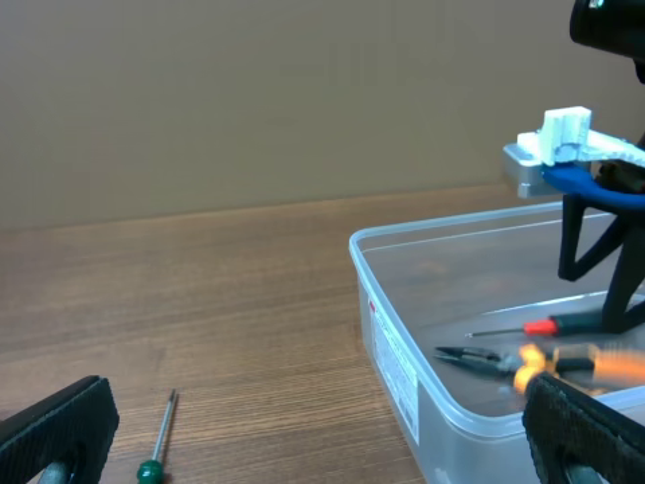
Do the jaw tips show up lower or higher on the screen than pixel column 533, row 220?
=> Lower
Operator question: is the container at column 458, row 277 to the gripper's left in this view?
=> No
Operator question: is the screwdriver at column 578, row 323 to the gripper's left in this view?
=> No
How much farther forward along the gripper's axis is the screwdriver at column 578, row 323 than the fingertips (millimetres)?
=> 214 mm
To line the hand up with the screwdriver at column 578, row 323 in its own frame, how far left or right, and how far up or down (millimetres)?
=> Right: 205 mm, down: 139 mm
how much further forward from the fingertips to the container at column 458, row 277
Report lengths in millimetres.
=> 246 mm
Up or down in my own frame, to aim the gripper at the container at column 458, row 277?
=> Down
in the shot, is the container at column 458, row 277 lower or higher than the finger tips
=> Higher
